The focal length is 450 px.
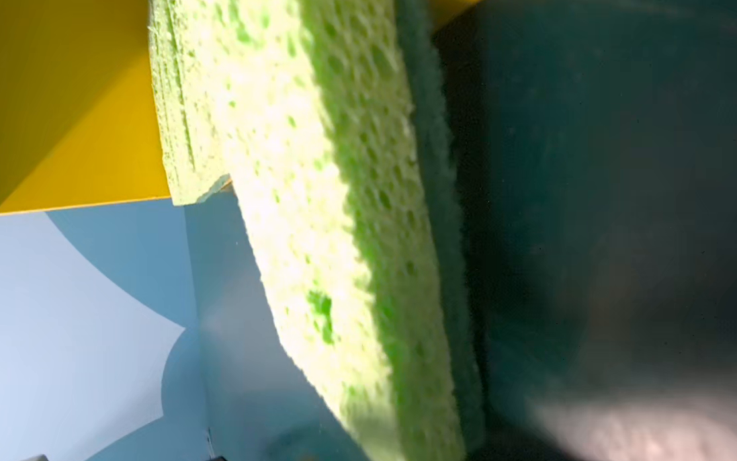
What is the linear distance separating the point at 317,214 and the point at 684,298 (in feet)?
0.163

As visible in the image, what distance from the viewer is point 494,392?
85mm

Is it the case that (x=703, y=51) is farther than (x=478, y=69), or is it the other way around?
(x=478, y=69)

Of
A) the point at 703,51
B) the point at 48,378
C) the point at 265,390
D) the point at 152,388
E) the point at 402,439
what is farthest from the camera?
the point at 152,388

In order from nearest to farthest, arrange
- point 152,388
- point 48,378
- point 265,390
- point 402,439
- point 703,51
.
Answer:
1. point 703,51
2. point 402,439
3. point 265,390
4. point 48,378
5. point 152,388

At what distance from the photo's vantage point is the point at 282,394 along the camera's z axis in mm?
229

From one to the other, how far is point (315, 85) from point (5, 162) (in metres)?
0.309

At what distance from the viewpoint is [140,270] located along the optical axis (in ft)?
2.171

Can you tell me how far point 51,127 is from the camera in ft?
0.953

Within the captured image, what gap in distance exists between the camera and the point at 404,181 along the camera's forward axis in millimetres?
68

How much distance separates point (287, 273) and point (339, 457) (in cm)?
10.2

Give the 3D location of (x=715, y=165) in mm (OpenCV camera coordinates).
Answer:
(38, -7, 48)

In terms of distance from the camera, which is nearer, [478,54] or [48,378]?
[478,54]

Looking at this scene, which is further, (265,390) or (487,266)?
(265,390)

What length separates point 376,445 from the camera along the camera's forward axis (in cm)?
7.8

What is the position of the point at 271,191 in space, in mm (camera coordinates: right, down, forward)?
(-18, -7, 84)

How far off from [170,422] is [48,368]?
0.617 feet

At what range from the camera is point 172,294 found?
68.7cm

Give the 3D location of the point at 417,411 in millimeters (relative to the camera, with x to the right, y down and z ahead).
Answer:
(8, 27, 72)

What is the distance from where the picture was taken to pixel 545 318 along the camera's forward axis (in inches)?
2.84

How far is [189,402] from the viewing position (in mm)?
729

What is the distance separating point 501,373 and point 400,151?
0.141 feet

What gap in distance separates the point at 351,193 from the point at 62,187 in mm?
302
